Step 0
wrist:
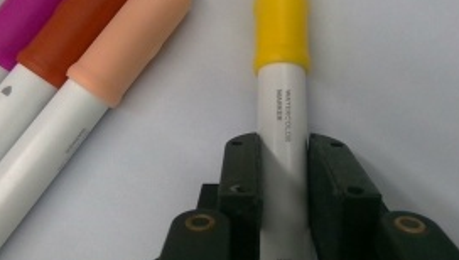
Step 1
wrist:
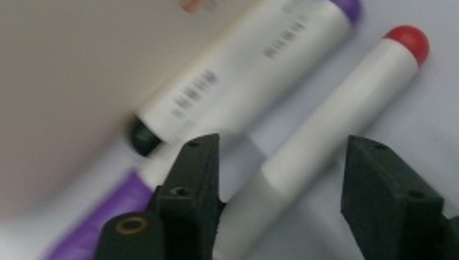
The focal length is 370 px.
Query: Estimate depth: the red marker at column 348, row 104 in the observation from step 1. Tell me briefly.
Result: Somewhere near 104 millimetres.
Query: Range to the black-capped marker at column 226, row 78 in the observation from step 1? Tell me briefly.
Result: Close to 114 millimetres.
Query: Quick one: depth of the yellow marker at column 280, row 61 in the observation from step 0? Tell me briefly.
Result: 95 millimetres, roughly.
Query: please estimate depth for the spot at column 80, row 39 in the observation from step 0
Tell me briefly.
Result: I'd say 114 millimetres.
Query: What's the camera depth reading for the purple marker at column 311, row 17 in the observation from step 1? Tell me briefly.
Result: Approximately 113 millimetres.
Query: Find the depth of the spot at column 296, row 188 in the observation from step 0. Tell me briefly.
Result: I'd say 89 millimetres.
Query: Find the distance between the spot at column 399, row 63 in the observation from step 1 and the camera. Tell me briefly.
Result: Approximately 105 millimetres.
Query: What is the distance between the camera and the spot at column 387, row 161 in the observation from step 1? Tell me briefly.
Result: Roughly 77 millimetres from the viewpoint.
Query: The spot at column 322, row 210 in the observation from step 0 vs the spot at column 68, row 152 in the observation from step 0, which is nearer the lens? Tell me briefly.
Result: That's the spot at column 322, row 210 in the observation from step 0.
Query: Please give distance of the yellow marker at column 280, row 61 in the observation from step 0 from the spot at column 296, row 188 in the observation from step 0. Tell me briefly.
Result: Estimated: 33 millimetres.
